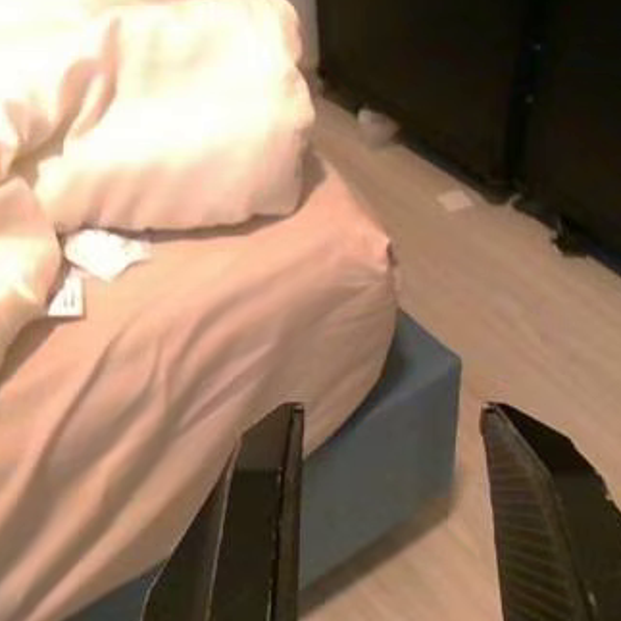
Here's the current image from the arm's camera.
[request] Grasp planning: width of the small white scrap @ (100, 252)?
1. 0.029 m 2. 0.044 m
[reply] 2
